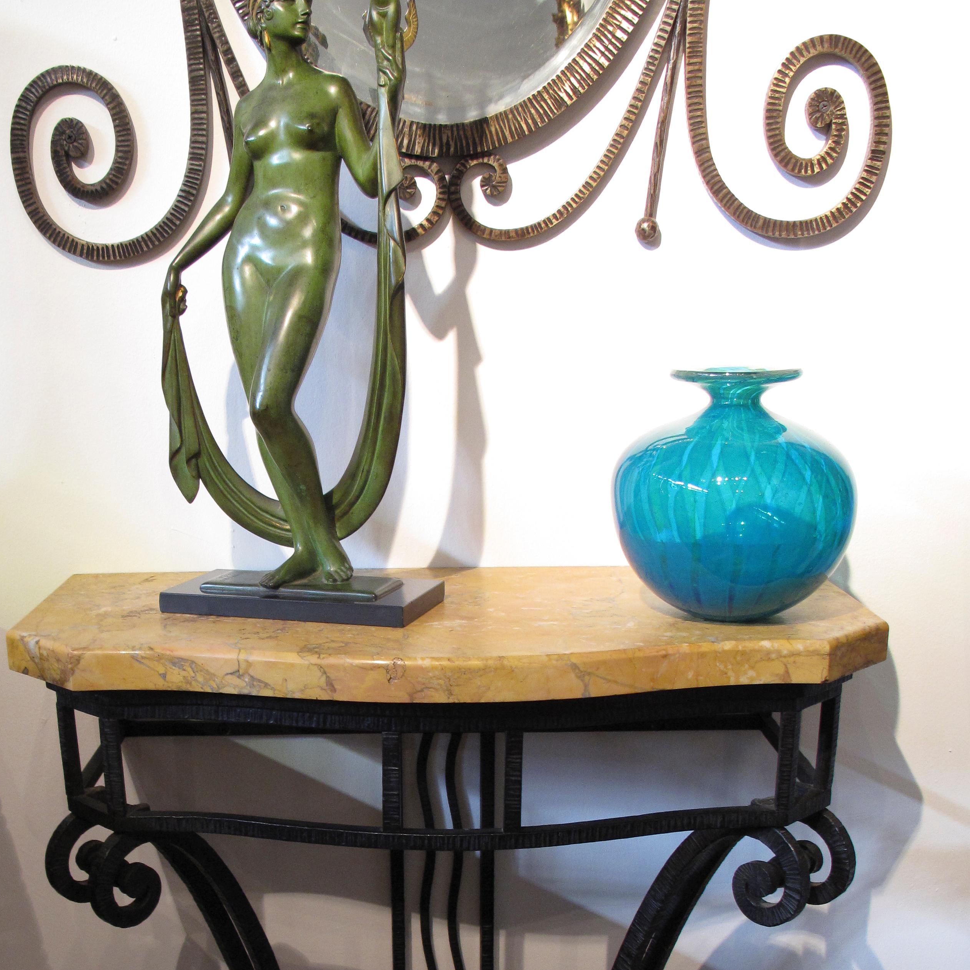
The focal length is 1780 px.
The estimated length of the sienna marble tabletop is three feet.
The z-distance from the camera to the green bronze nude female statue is six feet.
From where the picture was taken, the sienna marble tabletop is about six feet away.
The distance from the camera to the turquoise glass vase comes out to six feet.
